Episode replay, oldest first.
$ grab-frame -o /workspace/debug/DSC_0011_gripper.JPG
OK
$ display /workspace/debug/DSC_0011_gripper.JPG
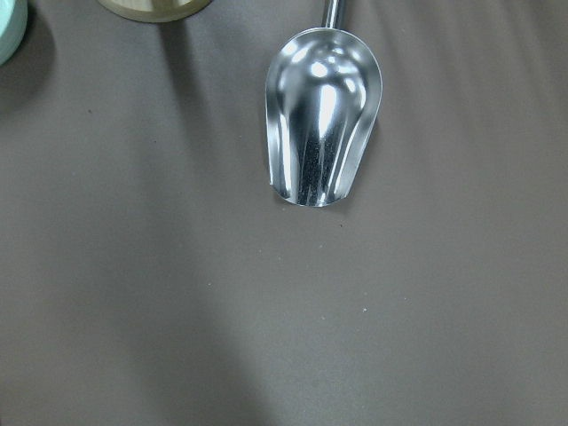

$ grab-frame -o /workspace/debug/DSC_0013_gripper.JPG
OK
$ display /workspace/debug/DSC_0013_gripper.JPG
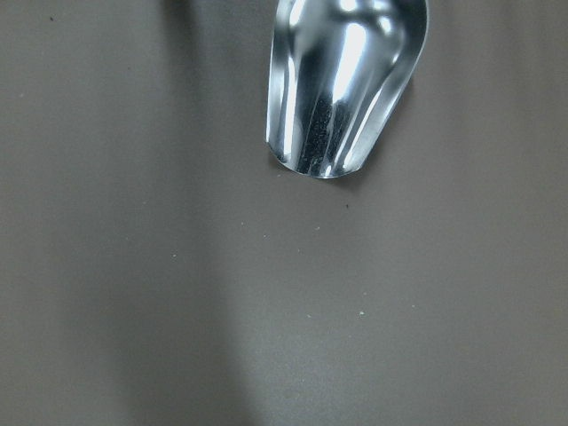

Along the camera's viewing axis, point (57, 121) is 29.3 cm out.
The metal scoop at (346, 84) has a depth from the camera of 27.6 cm.
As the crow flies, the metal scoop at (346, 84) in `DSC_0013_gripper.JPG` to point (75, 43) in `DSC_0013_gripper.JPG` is 19.5 cm.
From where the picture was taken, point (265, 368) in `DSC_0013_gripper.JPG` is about 30.0 cm away.
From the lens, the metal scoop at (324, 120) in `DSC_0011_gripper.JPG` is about 35.2 cm away.
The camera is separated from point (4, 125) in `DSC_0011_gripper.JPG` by 37.0 cm.
